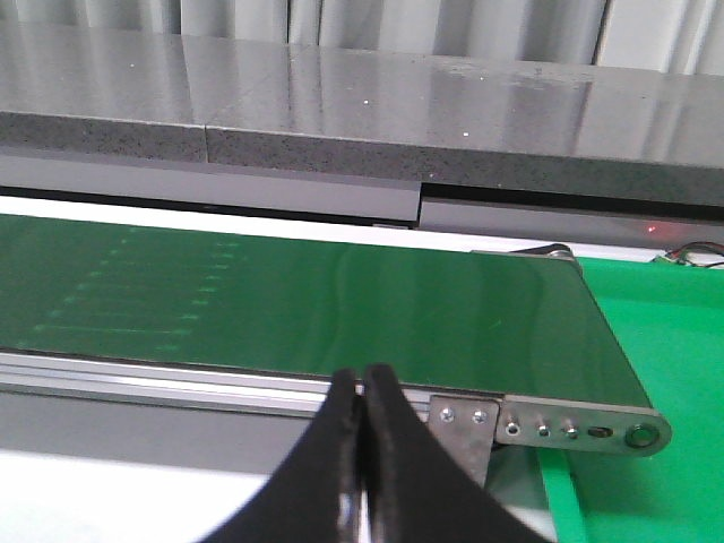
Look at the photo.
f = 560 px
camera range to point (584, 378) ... 288 mm.
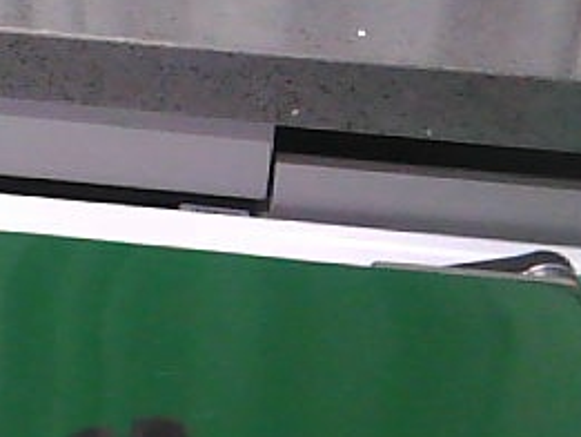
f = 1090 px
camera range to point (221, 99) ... 572 mm.
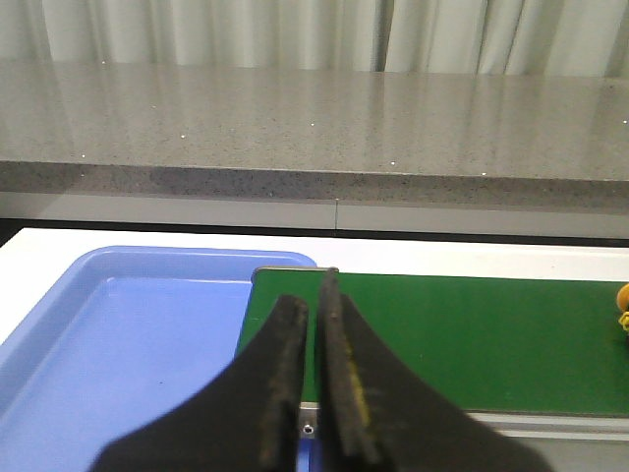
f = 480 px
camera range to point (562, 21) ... 1121 mm.
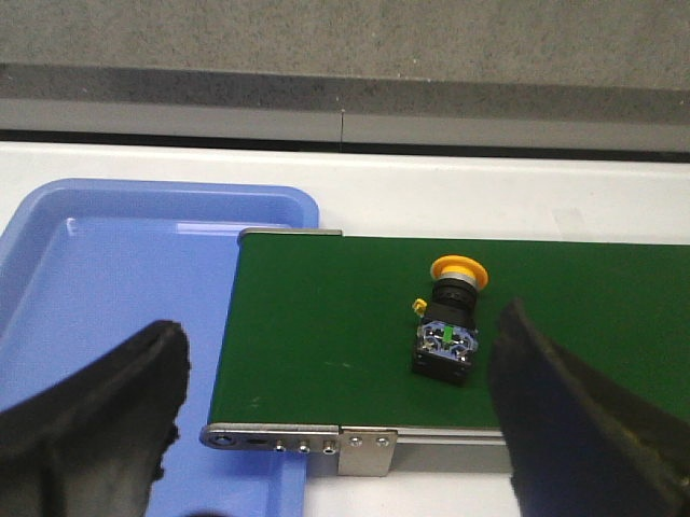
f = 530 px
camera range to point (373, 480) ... 351 mm.
